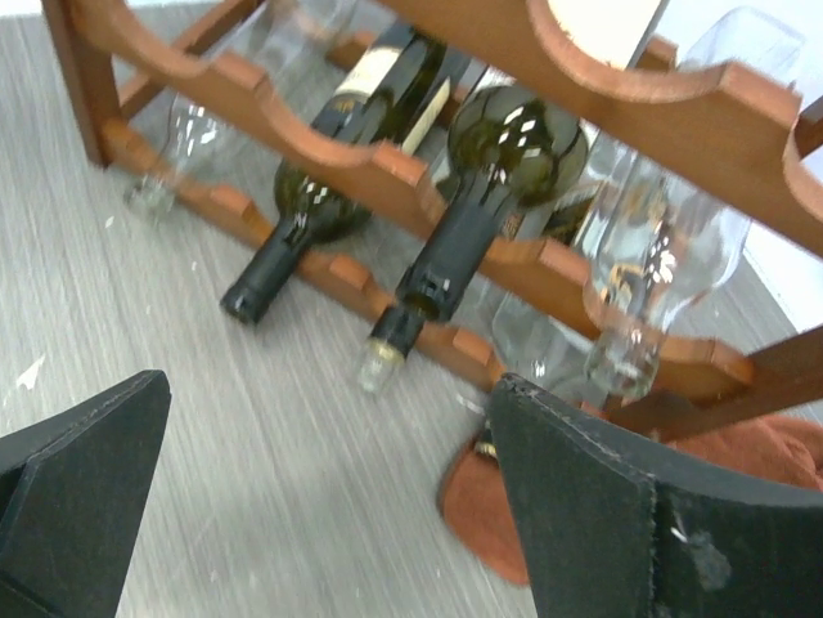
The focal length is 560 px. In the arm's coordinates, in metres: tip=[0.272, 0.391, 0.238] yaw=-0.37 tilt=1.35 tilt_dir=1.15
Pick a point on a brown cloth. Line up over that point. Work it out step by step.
Brown cloth: at (779, 449)
Spot straight below the gripper: (249, 505)
Error right in the picture ≈ 0.349 m
Error up in the picture ≈ 0.036 m
Picture right, in the arm's axes = (cos(yaw), sin(yaw)) = (cos(-0.37), sin(-0.37)) = (0.932, -0.362)
Picture up, in the arm's axes = (-sin(yaw), cos(yaw)) = (0.362, 0.932)
Move = error right × picture right + error up × picture up = 0.349 × (0.932, -0.362) + 0.036 × (0.362, 0.932) = (0.338, -0.093) m
Goal = tip + move = (0.272, 0.391) + (0.338, -0.093) = (0.610, 0.298) m
Length of the move = √(0.338² + (-0.093)²) = 0.351 m
Already lined up (within 0.02 m)? 0.351 ≥ 0.02, so no
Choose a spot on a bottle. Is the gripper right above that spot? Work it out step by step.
Bottle: at (388, 99)
Spot straight below the gripper: (249, 505)
Error right in the picture ≈ 0.073 m
Error up in the picture ≈ 0.264 m
Picture right, in the arm's axes = (cos(yaw), sin(yaw)) = (cos(-0.37), sin(-0.37)) = (0.932, -0.362)
Picture up, in the arm's axes = (-sin(yaw), cos(yaw)) = (0.362, 0.932)
Move = error right × picture right + error up × picture up = 0.073 × (0.932, -0.362) + 0.264 × (0.362, 0.932) = (0.164, 0.220) m
Goal = tip + move = (0.272, 0.391) + (0.164, 0.220) = (0.436, 0.611) m
Length of the move = √(0.164² + 0.220²) = 0.274 m
Lined up (within 0.02 m)? 0.274 ≥ 0.02, so no
